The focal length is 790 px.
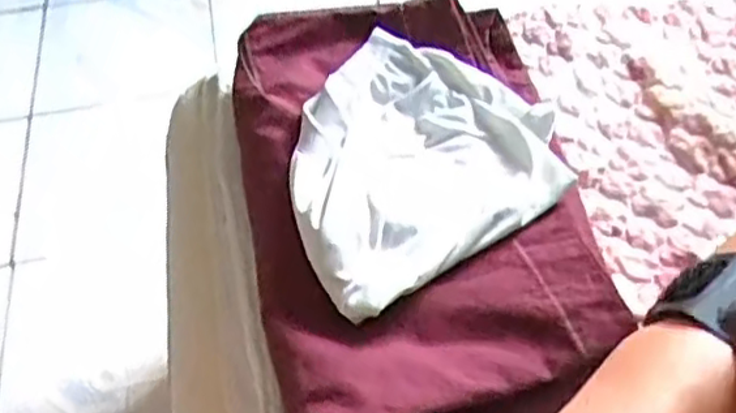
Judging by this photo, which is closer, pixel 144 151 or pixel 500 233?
pixel 500 233

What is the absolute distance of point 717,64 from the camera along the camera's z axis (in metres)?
0.612

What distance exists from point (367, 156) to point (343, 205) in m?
0.049

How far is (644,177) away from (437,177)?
15.3 centimetres

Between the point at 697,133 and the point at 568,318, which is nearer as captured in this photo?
the point at 568,318

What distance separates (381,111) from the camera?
53.1 cm

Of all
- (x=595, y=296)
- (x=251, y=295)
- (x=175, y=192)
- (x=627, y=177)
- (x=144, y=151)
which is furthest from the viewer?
(x=144, y=151)

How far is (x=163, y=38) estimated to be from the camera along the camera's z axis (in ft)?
4.051

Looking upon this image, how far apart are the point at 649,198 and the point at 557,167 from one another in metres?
0.092

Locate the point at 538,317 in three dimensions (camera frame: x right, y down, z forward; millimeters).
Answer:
(93, 61, 432)

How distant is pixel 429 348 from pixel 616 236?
0.167m

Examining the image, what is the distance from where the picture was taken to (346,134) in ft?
1.627

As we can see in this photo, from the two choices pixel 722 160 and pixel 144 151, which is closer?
pixel 722 160

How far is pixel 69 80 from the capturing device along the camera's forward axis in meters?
1.205

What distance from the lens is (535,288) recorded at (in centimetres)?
44.0

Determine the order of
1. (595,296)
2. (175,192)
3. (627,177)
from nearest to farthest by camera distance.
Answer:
(595,296), (627,177), (175,192)

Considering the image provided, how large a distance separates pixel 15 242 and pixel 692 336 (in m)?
0.962

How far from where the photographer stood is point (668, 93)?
579mm

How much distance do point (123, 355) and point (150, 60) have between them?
0.495 metres

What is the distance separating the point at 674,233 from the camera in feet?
1.690

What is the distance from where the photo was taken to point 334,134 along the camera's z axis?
0.491 metres

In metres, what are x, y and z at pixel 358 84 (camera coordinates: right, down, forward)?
(-0.007, -0.084, 0.538)

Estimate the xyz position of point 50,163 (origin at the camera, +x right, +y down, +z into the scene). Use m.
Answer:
(-0.449, -0.061, 1.113)
